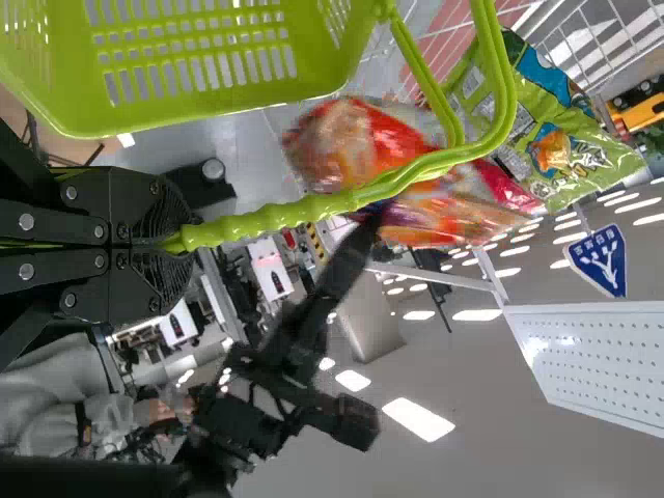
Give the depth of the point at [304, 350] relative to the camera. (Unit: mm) Its depth is about 355 mm.
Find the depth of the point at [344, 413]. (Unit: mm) 402 mm or so.
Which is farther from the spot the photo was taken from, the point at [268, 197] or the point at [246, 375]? The point at [268, 197], I'd say.
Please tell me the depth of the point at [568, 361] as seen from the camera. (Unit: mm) It's 581 mm away.
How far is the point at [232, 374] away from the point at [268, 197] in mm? I'd say 3840 mm.
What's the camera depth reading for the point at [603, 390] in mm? 541 mm, roughly.
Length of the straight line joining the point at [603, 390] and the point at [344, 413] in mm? About 379 mm.
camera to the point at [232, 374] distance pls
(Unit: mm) Roughly 395 mm from the viewpoint.
